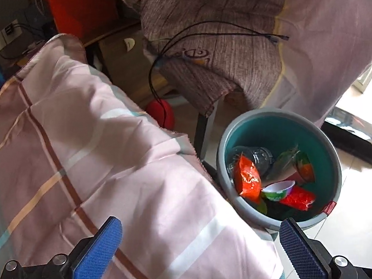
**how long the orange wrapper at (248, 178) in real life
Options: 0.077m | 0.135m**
0.077m

